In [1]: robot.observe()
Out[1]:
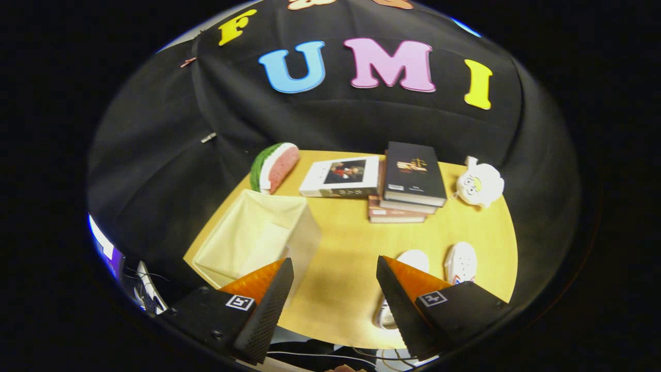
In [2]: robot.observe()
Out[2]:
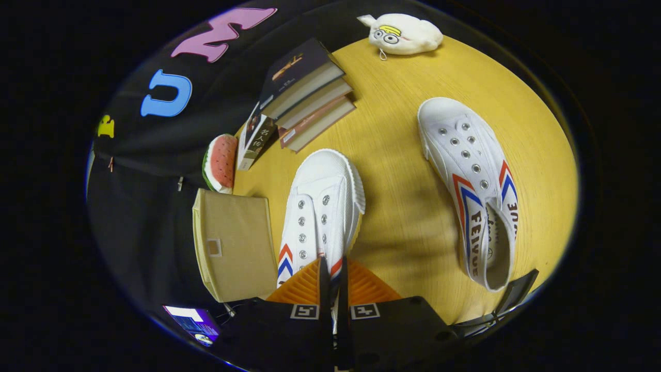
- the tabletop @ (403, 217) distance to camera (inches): 8.7
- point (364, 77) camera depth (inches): 11.2
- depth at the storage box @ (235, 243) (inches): 11.6
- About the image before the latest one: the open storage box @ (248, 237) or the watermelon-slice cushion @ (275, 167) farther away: watermelon-slice cushion
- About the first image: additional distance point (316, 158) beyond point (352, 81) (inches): 8.1
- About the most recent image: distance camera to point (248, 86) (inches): 20.7
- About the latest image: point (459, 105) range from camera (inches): 5.3
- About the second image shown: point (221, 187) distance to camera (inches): 21.1
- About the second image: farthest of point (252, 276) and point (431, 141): point (252, 276)
